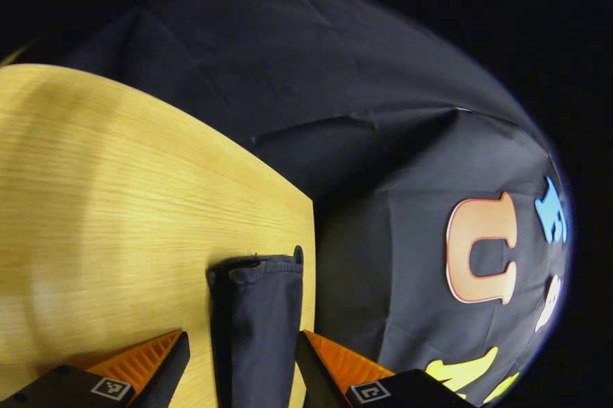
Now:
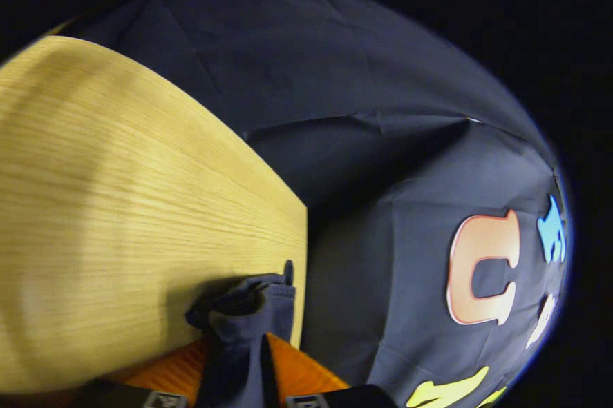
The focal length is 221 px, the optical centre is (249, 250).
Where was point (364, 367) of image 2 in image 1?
[375, 344]
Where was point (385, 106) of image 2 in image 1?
[376, 103]
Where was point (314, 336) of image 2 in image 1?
[326, 318]
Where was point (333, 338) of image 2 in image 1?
[343, 316]
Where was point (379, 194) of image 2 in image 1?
[375, 185]
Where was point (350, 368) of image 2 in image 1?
[362, 345]
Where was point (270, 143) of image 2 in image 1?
[275, 145]
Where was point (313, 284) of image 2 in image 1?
[322, 270]
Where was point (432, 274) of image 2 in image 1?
[429, 255]
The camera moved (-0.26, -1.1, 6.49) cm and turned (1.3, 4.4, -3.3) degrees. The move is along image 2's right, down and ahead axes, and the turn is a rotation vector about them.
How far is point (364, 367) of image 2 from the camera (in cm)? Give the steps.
In image 1: (375, 344)
Lens distortion: too large to triangulate
Depth ≈ 37.1 cm
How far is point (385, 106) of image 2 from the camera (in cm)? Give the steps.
In image 1: (376, 103)
Lens distortion: too large to triangulate
Depth ≈ 32.2 cm
